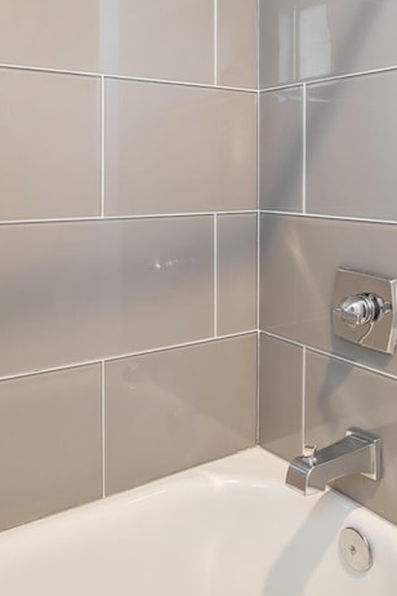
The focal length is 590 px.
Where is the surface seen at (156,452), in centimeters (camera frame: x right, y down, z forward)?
(-9, 32, 135)

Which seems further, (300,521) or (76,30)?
(300,521)

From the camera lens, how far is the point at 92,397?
1236mm

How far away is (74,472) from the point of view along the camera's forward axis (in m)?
1.24

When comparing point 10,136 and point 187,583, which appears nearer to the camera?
point 10,136

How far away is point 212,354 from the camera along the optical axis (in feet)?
4.62

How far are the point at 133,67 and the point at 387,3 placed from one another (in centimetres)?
51

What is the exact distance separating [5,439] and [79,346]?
0.70ft

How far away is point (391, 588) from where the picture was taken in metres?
1.17

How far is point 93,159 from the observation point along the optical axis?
113 centimetres

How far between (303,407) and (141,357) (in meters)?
0.38

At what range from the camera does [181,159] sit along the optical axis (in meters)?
1.26

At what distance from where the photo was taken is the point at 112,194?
117 cm

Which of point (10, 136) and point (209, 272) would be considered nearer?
point (10, 136)

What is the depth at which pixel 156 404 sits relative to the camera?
4.37 ft

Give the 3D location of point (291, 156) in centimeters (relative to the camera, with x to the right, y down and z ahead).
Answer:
(21, -32, 131)

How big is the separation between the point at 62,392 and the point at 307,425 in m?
0.55

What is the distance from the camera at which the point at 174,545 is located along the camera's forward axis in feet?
4.36

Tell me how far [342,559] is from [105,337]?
62cm

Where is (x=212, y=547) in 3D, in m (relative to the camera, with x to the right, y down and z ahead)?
(0.02, 0.51, 1.36)

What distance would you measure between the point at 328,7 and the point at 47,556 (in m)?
1.21
